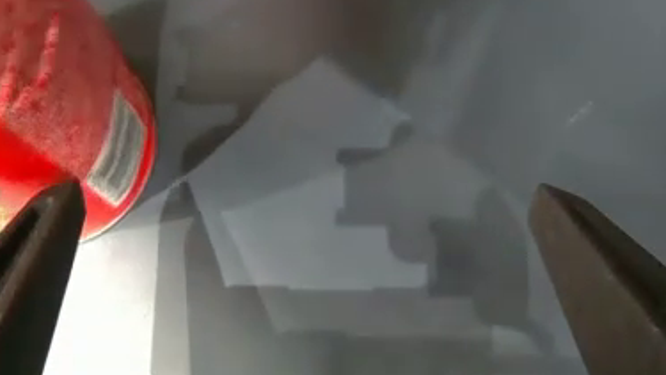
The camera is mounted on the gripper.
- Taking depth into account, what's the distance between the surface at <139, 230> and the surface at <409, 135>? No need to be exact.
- 10 centimeters
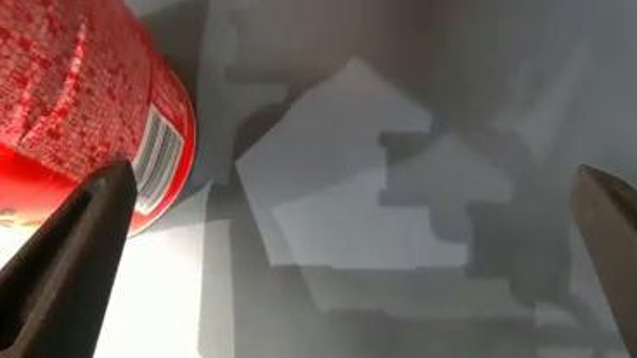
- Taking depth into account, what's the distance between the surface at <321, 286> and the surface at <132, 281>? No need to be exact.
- 6 centimeters
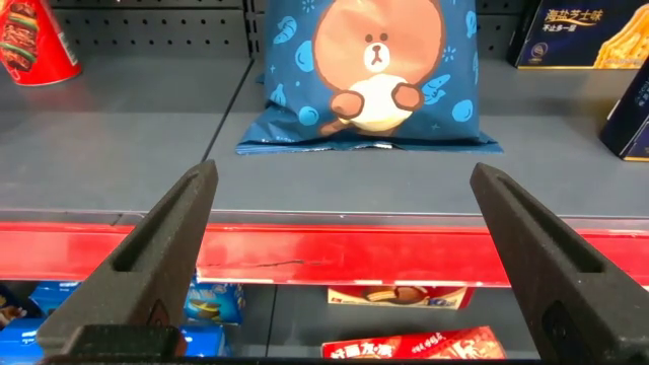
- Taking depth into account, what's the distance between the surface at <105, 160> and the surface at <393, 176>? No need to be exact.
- 22 centimeters
